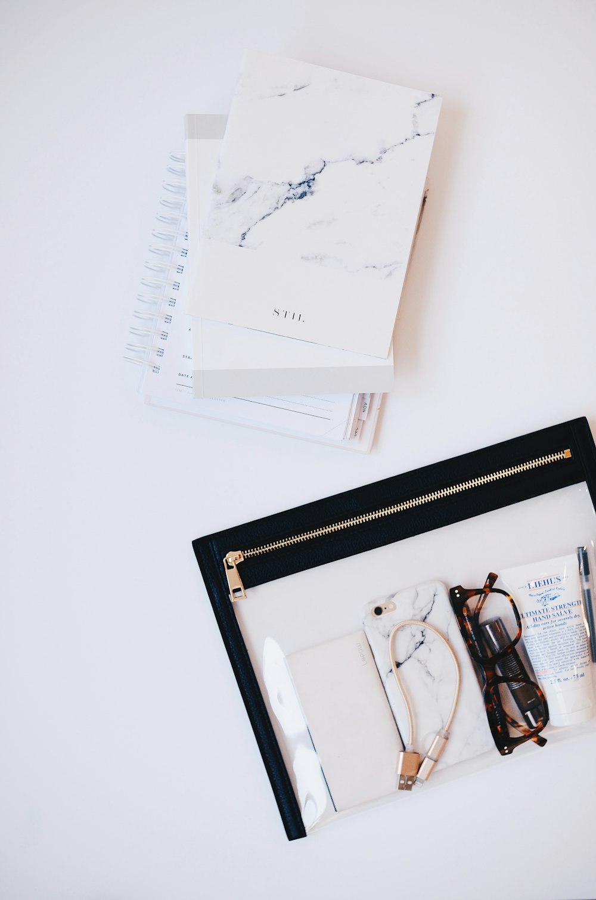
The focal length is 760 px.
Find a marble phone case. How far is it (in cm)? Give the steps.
Pixel: (430, 672)
Opposite edges: (397, 592), (462, 760)
Size in pixels = sqrt((462 - 397)^2 + (760 - 592)^2) = 180 px
Actual size: about 14.1 cm
Depth = focal length * actual size / size in pixels = 760 * 14.1 / 180 = 59.5 cm
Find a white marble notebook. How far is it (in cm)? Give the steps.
Pixel: (316, 205)
Opposite edges: (289, 335), (340, 73)
Size in pixels = sqrt((340 - 289)^2 + (335 - 73)^2) = 267 px
Actual size: about 20.9 cm
Depth = focal length * actual size / size in pixels = 760 * 20.9 / 267 = 59.5 cm
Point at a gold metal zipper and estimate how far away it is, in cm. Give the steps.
Pixel: (375, 515)
Opposite edges: (226, 569), (569, 450)
Size in pixels = sqrt((569 - 226)^2 + (569 - 450)^2) = 363 px
Actual size: about 29.2 cm
Depth = focal length * actual size / size in pixels = 760 * 29.2 / 363 = 61.1 cm
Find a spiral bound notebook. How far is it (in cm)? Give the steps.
Pixel: (176, 347)
Opposite edges: (146, 261), (354, 450)
Size in pixels = sqrt((354 - 146)^2 + (450 - 261)^2) = 281 px
Actual size: about 22.9 cm
Depth = focal length * actual size / size in pixels = 760 * 22.9 / 281 = 61.9 cm
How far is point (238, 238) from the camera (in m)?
0.593
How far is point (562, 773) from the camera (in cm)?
64.7
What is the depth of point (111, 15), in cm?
62.9
